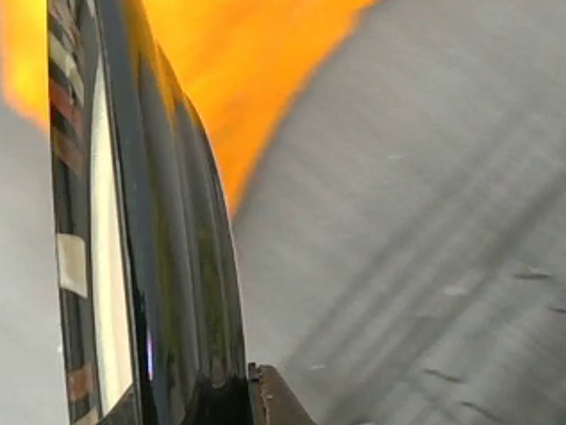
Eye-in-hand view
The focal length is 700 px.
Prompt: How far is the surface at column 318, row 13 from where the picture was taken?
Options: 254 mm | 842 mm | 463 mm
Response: 463 mm

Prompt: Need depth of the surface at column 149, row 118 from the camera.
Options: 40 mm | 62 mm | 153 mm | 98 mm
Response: 98 mm

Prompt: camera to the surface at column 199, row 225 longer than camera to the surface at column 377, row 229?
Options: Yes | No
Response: No

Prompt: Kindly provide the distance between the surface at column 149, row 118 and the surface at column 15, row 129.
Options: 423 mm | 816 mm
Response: 423 mm

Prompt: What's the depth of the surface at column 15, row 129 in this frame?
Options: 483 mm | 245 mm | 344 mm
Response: 483 mm

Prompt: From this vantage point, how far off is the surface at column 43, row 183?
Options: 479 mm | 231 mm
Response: 479 mm

